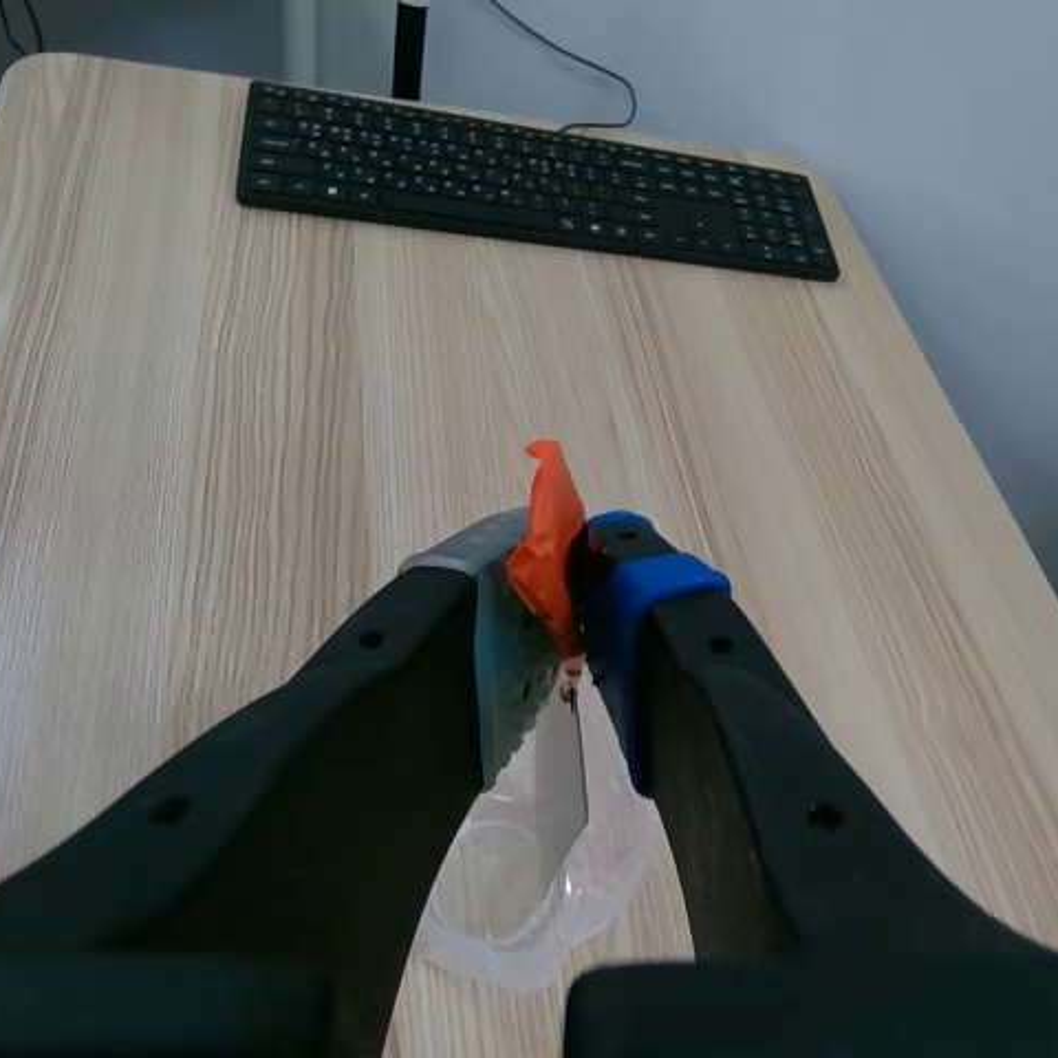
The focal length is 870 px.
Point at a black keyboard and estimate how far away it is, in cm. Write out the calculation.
Location: (534, 179)
Endpoints: (240, 142), (821, 218)
Span in pixels = sqrt((821 - 240)**2 + (218 - 142)**2) = 586 px
True span ~ 41.4 cm
Depth = focal length * true span / span in pixels = 870 * 41.4 / 586 = 61.5 cm
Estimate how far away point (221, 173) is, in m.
0.53
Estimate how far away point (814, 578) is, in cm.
47.7
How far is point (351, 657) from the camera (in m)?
0.09
